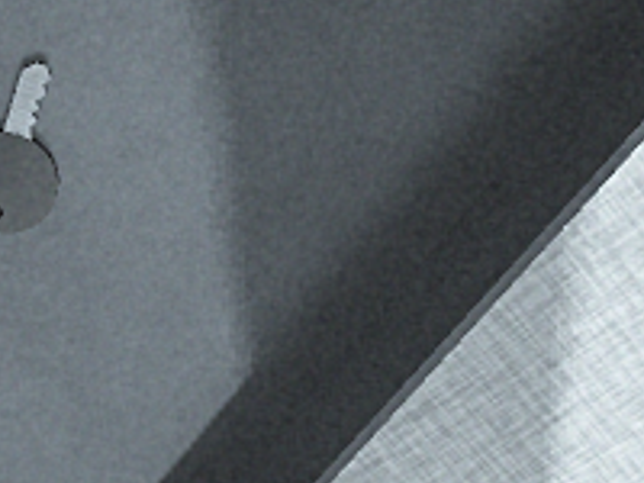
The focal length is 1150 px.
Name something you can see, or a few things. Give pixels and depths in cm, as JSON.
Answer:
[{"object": "tray", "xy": [227, 114], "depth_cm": 28.9}, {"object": "key", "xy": [8, 165], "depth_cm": 28.4}]

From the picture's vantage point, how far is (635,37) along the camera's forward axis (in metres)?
0.28

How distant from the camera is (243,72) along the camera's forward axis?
0.28 m

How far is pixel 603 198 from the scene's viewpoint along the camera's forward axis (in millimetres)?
313

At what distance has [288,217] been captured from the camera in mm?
302

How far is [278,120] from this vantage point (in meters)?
0.29
